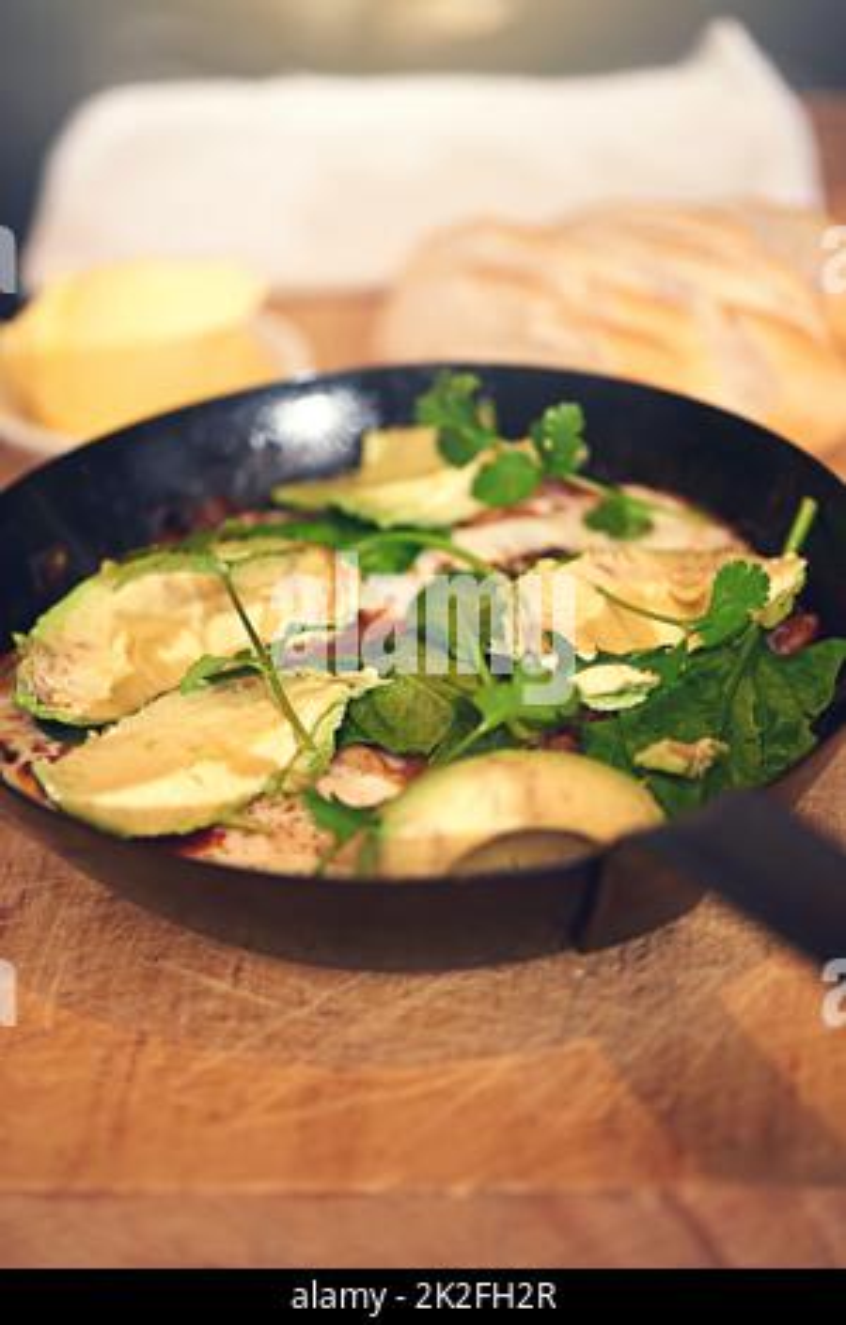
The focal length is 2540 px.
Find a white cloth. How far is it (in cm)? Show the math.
Location: (404, 162)
Endpoints: (43, 195), (805, 116)
Size in the image = √((805 − 43)² + (195 − 116)²) = 766 px
Actual size ≈ 36.1 cm
Depth = focal length × actual size / size in the image = 2540 × 36.1 / 766 = 119.7 cm
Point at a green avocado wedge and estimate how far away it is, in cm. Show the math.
Location: (198, 754)
Endpoints: (54, 802), (376, 683)
Size in the image = √((376 − 54)² + (802 − 683)²) = 343 px
Actual size ≈ 8.9 cm
Depth = focal length × actual size / size in the image = 2540 × 8.9 / 343 = 65.9 cm
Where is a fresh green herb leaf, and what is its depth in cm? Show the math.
Location: (407, 714)
Endpoints: (342, 731), (466, 703)
Size in the image = √((466 − 342)² + (731 − 703)²) = 127 px
Actual size ≈ 3.4 cm
Depth = focal length × actual size / size in the image = 2540 × 3.4 / 127 = 68.0 cm
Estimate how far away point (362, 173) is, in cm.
119.7
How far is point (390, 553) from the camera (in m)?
0.765
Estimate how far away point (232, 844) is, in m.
0.657
